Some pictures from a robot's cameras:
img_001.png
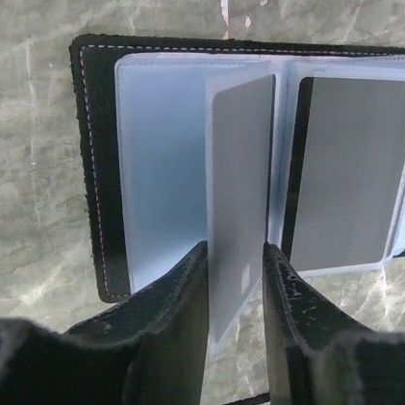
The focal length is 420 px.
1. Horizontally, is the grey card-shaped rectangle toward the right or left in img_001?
Right.
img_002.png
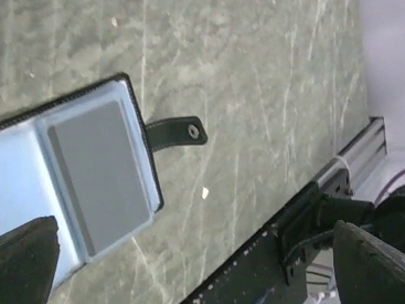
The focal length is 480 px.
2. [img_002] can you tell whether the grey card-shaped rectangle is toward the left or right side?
Left.
